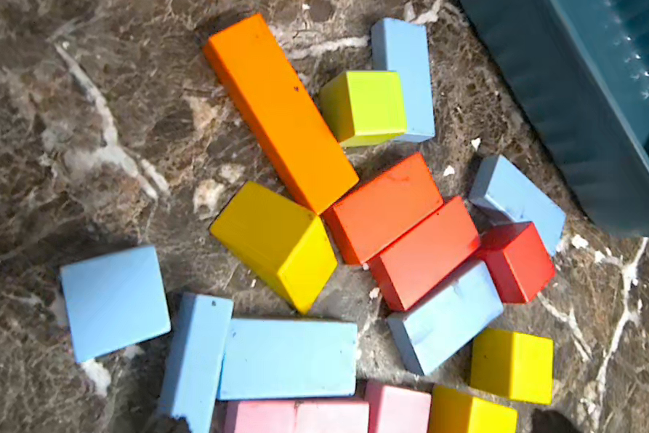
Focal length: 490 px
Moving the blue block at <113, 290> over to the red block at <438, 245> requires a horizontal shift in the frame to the right.
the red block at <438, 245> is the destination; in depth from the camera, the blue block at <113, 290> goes farther
